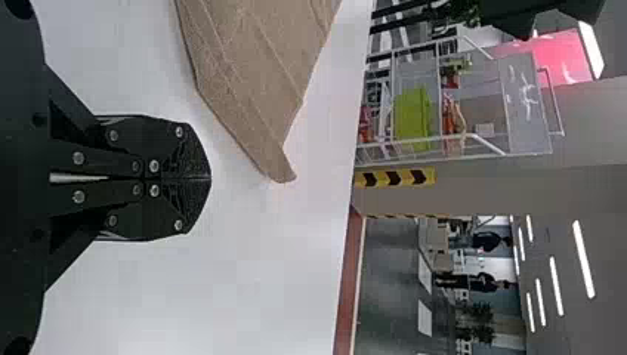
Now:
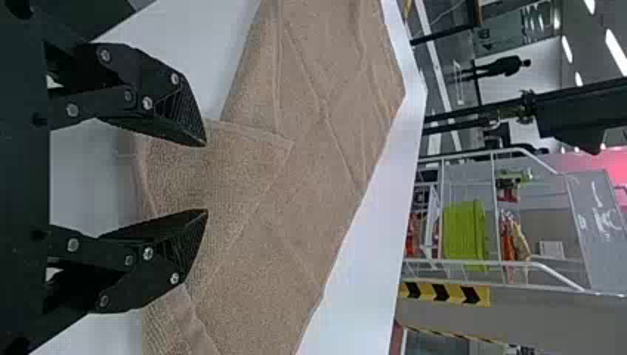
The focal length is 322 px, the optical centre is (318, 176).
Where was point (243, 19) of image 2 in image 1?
out of view
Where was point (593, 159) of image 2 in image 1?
[524, 44]
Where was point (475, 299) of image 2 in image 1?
[422, 179]
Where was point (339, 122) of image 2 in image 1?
out of view
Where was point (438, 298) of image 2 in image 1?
[391, 182]
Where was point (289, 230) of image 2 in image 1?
[272, 40]
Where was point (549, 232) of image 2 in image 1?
[483, 117]
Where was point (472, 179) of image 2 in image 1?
[419, 71]
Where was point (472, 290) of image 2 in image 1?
[420, 172]
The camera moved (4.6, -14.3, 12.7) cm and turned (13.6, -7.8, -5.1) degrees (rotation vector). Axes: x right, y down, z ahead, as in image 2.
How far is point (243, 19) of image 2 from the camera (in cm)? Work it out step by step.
In image 1: out of view, so can't triangulate
Depth ~ 34.9 cm
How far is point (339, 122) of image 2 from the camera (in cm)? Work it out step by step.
In image 1: out of view, so can't triangulate
Depth ~ 49.2 cm
